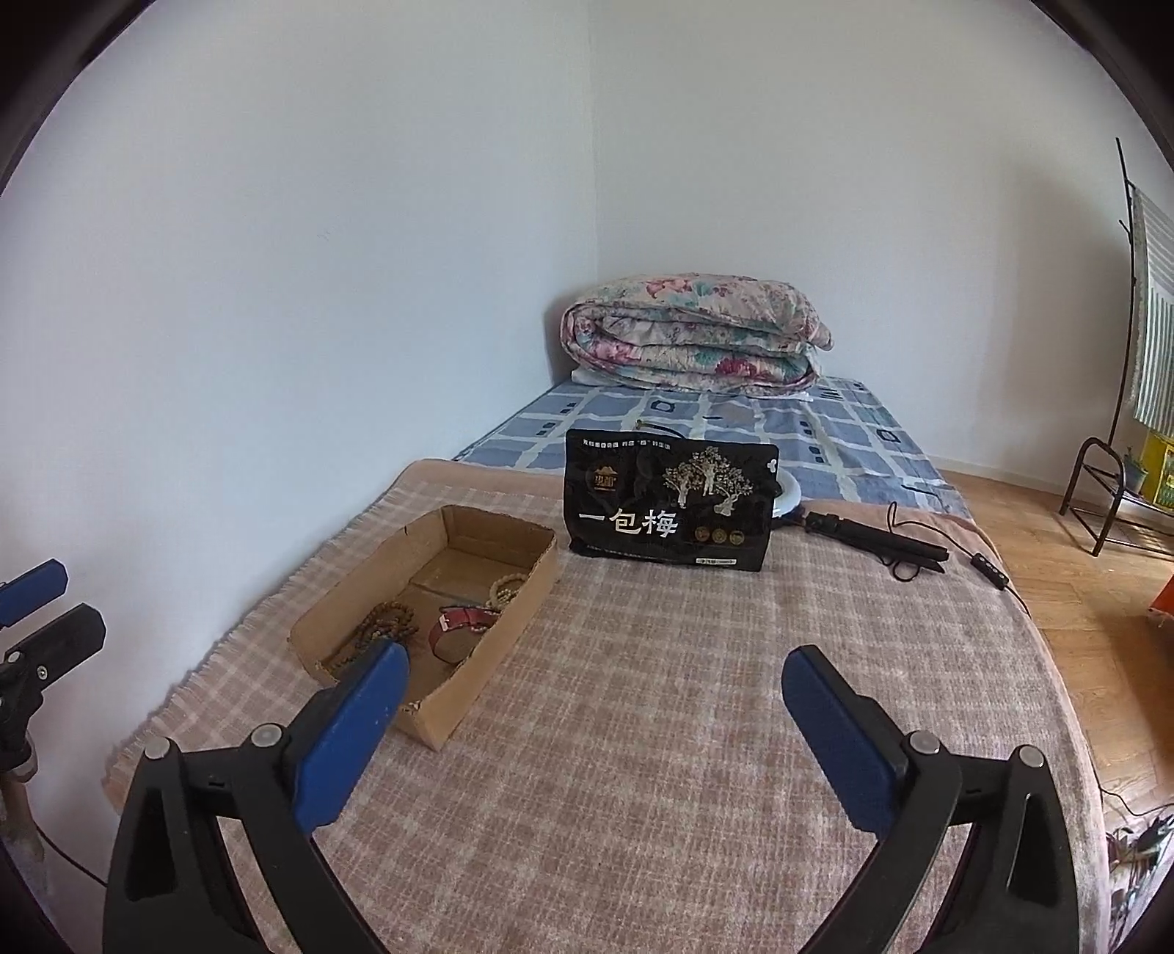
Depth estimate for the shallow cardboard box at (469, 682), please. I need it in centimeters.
Its depth is about 33.9 centimeters.
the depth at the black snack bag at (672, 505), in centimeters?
I'd say 50.0 centimeters.
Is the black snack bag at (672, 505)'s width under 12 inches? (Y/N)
Y.
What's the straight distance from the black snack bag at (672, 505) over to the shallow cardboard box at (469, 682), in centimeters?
They're about 28.8 centimeters apart.
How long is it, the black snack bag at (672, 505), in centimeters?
Best guess, 23.9 centimeters.
